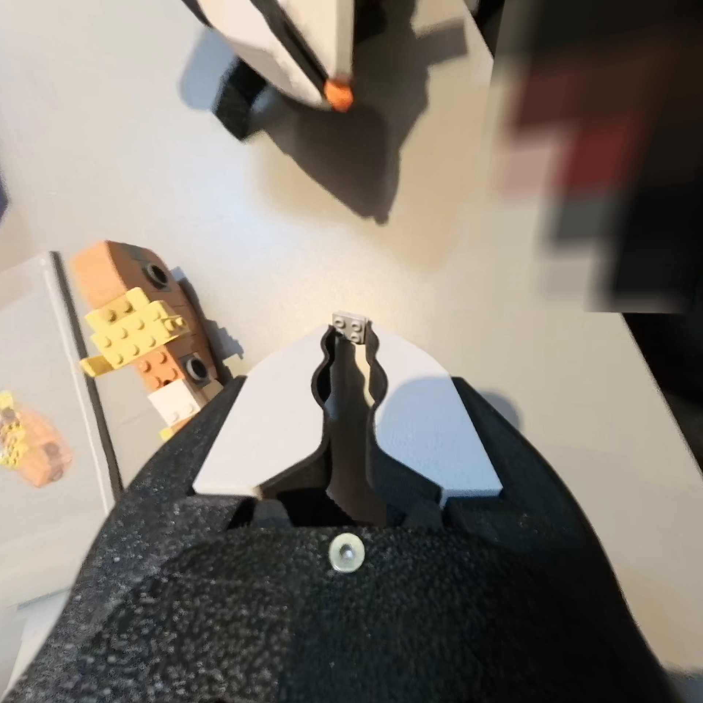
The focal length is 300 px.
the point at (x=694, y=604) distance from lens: 12 centimetres
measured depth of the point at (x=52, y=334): 17 centimetres
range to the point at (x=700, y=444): 21 centimetres
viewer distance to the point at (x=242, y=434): 7 centimetres
